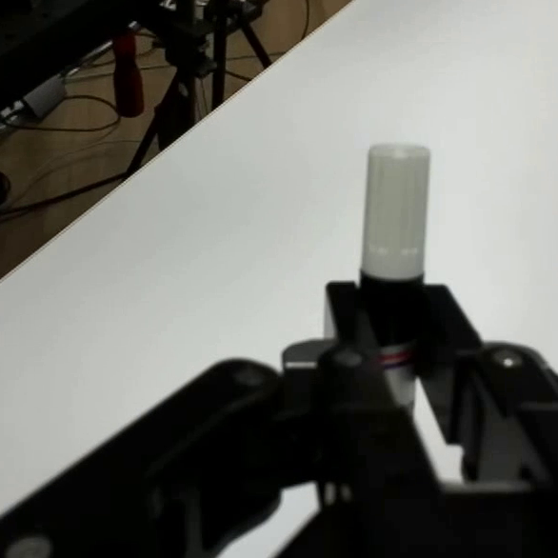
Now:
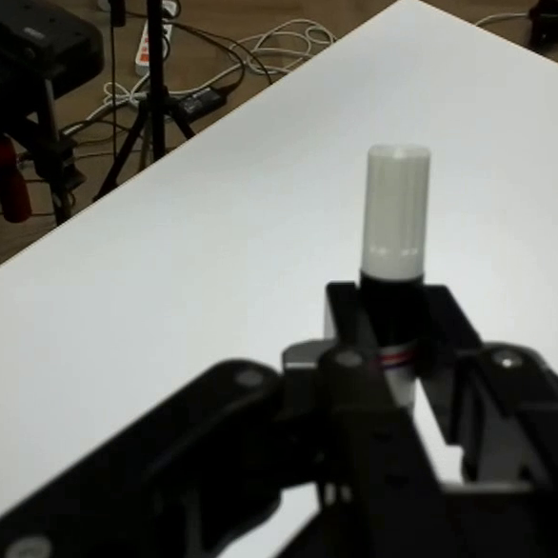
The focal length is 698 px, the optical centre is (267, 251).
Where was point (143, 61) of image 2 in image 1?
out of view
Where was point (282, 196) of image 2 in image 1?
[430, 73]
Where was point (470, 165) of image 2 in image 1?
out of view
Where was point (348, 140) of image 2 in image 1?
[483, 19]
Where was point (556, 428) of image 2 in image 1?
on the gripper
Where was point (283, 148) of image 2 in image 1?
[420, 27]
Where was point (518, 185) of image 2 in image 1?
out of view
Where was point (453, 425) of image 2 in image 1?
on the gripper
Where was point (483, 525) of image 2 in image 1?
on the gripper
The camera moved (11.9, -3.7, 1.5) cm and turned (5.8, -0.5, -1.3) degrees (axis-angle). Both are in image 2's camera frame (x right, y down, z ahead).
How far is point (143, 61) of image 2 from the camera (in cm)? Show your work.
In image 1: out of view, so can't triangulate
Depth by eye ≈ 184.7 cm
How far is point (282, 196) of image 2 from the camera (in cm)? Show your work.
In image 1: (430, 73)
Lens distortion: small
With the camera's turn undone = (430, 73) rotated by (-5.8, 0.5, 1.3) degrees = (436, 150)
Shift in x = 436 − 282 = 154 px
Pixels from centre = 436 − 267 = 169 px
Depth = (focal length × move right − pixels from centre × move ahead) ÷ shift = (698 × 11.9 − 169 × 1.5) ÷ 154 = (8306.2 − 253.5) ÷ 154 = 8052.7 ÷ 154 = 52.3 cm
